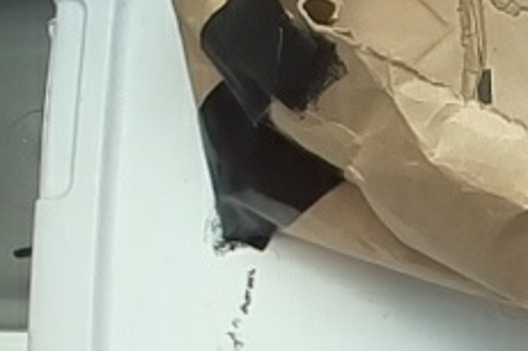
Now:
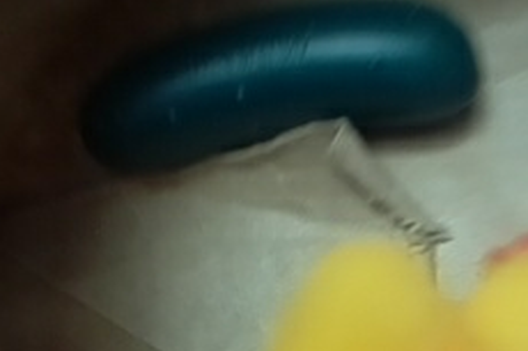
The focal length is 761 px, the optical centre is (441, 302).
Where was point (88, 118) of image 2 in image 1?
out of view
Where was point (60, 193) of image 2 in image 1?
out of view
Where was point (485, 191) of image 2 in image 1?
out of view
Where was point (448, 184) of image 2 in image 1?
out of view
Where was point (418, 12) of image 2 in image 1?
out of view
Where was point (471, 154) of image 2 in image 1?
out of view
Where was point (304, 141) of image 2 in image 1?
out of view
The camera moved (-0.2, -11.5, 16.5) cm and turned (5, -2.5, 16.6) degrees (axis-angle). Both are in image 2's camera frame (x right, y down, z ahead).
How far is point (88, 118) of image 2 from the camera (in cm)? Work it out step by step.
Match in image 1: out of view, so can't triangulate
Depth ≈ 13.7 cm
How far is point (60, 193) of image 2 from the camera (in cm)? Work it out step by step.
Match in image 1: out of view, so can't triangulate
Depth ≈ 15.1 cm
